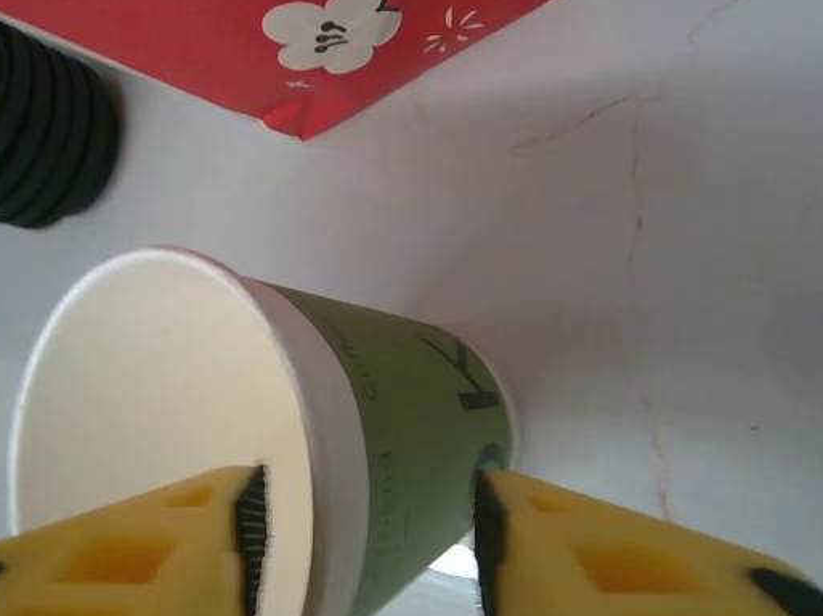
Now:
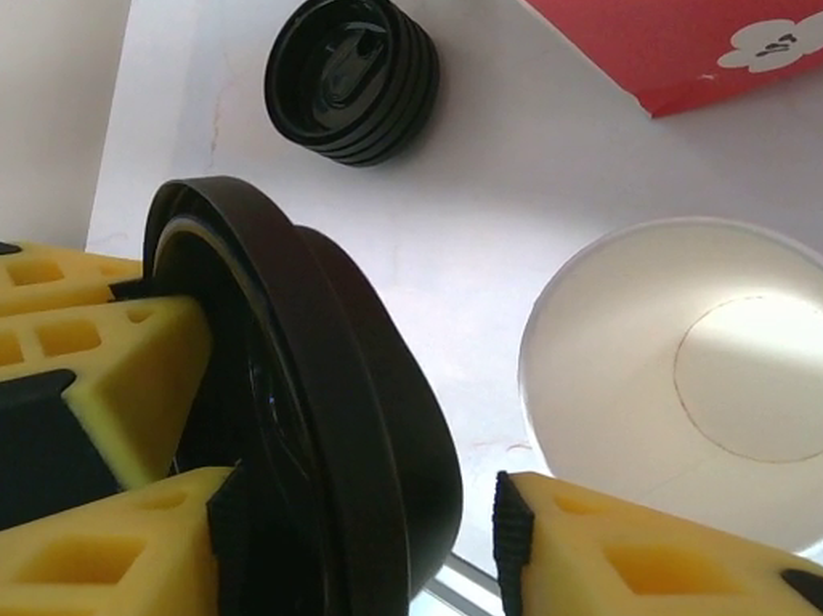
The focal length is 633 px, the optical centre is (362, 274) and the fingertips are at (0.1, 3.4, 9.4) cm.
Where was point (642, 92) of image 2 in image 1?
[260, 112]
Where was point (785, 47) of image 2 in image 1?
[339, 38]
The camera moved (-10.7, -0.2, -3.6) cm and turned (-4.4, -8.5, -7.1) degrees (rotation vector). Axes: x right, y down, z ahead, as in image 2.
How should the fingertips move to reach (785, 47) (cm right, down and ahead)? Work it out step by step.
Same point in image 1: (339, 38)
Lens distortion: small
Corrected for the turn = (339, 38) rotated by (4.4, 8.5, 7.1) degrees = (468, -17)
Disparity in x = 468 - 785 = -317 px
Pixels from centre = 468 - 362 = 106 px
Depth = (focal length * move right - pixels from centre * move ahead) / disparity = (633 * (-10.7) - 106 * (-3.6)) / (-317) = (-6773.1 - (-381.6)) / (-317) = -6391.5 / (-317) = 20.2 cm
Right of the camera ≈ 13.7 cm
Down from the camera ≈ -7.4 cm
Offset = (right, down, depth) - fingertips = (13.7, -7.4, 20.2) - (0.1, 3.4, 9.4) = (13.6, -10.8, 10.8) cm
Would the fingertips close on that exact spot? no
